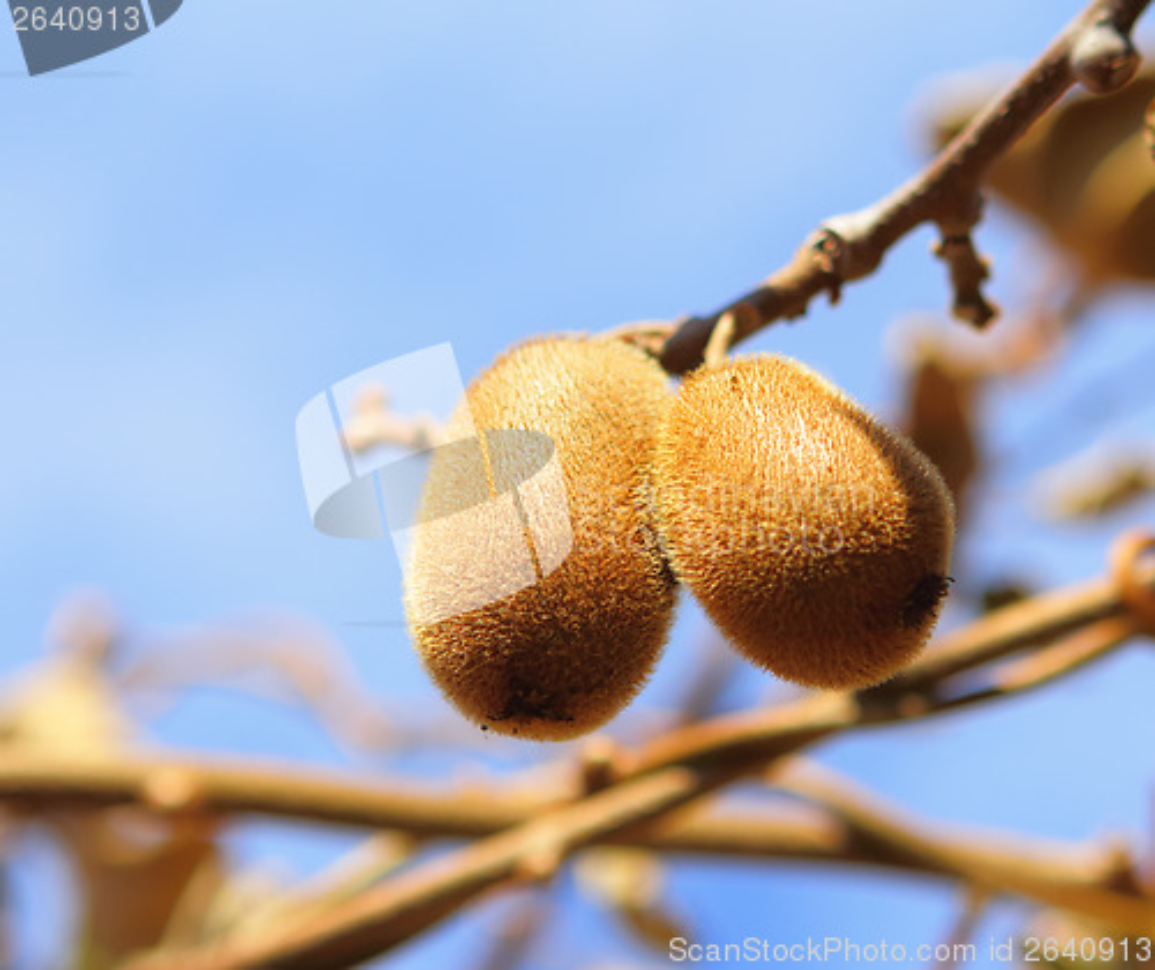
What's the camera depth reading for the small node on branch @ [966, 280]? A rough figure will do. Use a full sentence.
The picture puts the small node on branch @ [966, 280] at a depth of 32 centimeters.
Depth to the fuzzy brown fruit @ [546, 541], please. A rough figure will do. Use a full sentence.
The fuzzy brown fruit @ [546, 541] has a depth from the camera of 28 centimeters.
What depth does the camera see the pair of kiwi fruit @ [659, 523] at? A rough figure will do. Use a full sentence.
The camera sees the pair of kiwi fruit @ [659, 523] at a depth of 29 centimeters.
